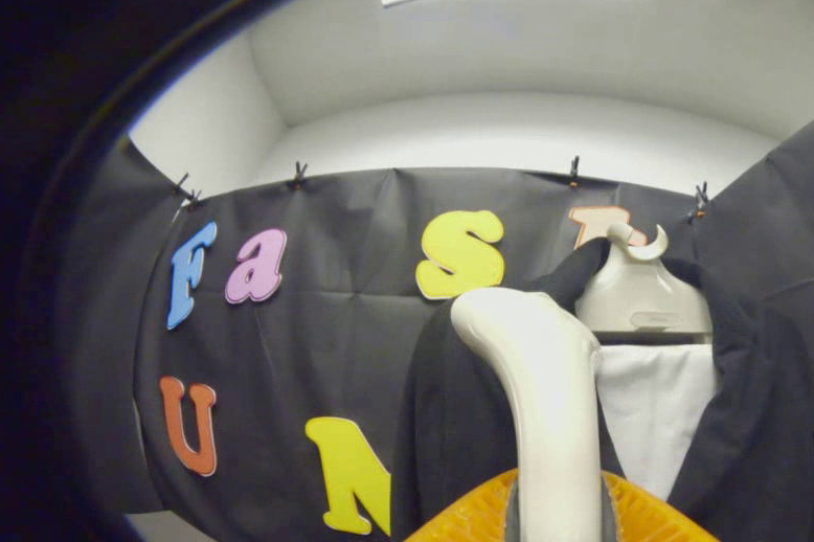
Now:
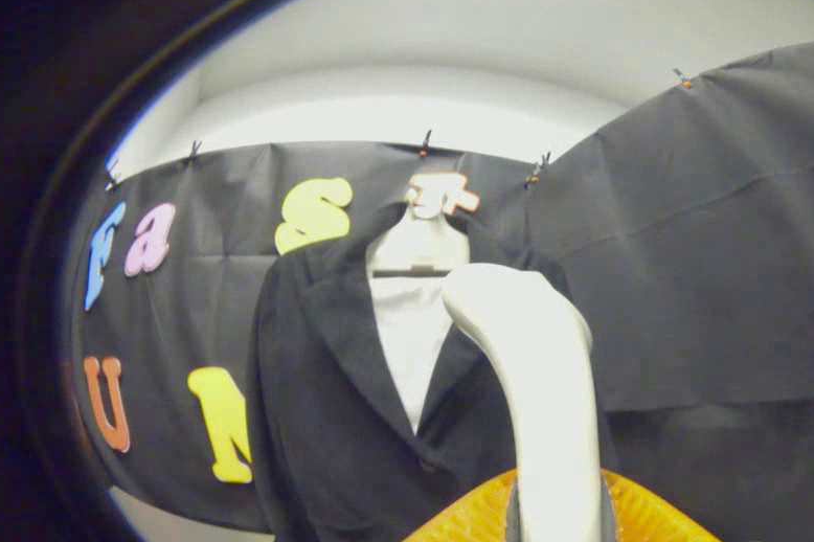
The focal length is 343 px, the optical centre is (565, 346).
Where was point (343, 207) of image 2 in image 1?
[494, 244]
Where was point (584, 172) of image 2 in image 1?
[765, 204]
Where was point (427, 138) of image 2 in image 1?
[575, 166]
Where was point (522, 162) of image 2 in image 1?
[685, 195]
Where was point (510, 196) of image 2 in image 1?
[675, 234]
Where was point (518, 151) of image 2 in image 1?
[679, 182]
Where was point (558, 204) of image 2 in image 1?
[737, 241]
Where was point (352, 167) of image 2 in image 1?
[496, 199]
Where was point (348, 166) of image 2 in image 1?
[492, 197]
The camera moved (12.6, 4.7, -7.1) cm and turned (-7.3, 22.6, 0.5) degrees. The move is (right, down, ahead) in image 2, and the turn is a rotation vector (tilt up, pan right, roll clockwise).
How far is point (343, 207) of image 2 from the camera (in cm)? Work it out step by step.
Same point in image 1: (494, 244)
Lens distortion: too large to triangulate
Depth by eye ≈ 63.2 cm
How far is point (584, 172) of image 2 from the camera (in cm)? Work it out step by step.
Same point in image 1: (765, 204)
Lens distortion: too large to triangulate
Depth by eye ≈ 73.4 cm
